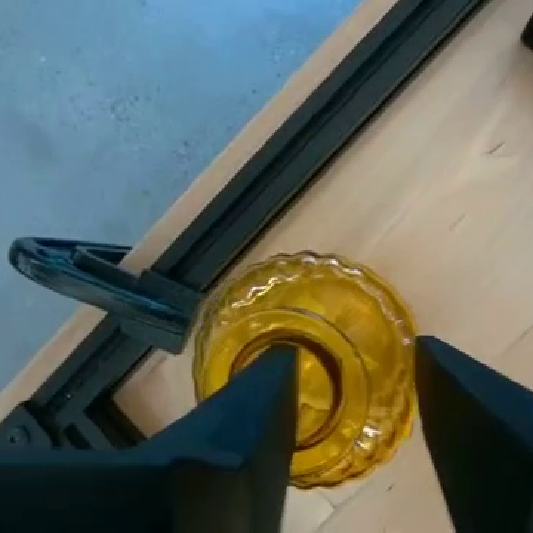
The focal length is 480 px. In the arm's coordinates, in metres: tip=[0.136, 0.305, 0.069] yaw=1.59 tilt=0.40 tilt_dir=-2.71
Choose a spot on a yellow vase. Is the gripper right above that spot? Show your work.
Yellow vase: at (307, 363)
Where the gripper would land: (355, 355)
Error right in the image ≈ -0.009 m
Error up in the image ≈ 0.000 m
Image right, in the arm's axes = (cos(yaw), sin(yaw)) = (cos(1.59), sin(1.59)) = (-0.019, 1.000)
Image up, in the arm's axes = (-sin(yaw), cos(yaw)) = (-1.000, -0.019)
Move = error right · image right + error up · image up = -0.009 · (-0.019, 1.000) + 0.000 · (-1.000, -0.019) = (0.000, -0.009) m
Target = tip + move = (0.136, 0.305) + (0.000, -0.009) = (0.136, 0.296) m
Distance to move = √(0.000² + (-0.009)²) = 0.009 m
Lined up (within 0.02 m)? 0.009 < 0.02, so yes
